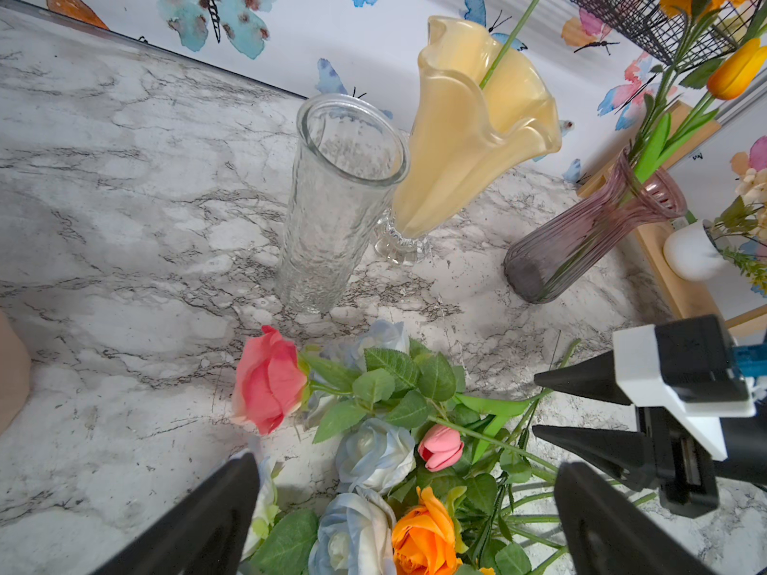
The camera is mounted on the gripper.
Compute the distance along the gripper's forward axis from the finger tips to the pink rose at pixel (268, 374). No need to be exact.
approx. 11 cm
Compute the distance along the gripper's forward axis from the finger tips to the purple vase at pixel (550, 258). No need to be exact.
approx. 34 cm
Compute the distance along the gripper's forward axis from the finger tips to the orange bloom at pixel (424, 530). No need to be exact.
approx. 7 cm
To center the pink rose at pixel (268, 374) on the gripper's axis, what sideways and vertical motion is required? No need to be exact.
left by 9 cm and down by 6 cm
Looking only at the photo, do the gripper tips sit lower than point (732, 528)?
nope
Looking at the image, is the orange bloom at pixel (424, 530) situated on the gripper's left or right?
right
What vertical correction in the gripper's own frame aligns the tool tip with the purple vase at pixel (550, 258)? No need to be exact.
down by 7 cm
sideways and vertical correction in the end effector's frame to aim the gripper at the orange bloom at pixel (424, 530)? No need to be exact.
right by 1 cm and down by 16 cm
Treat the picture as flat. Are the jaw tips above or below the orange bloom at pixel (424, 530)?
above
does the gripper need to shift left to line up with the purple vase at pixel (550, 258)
nope
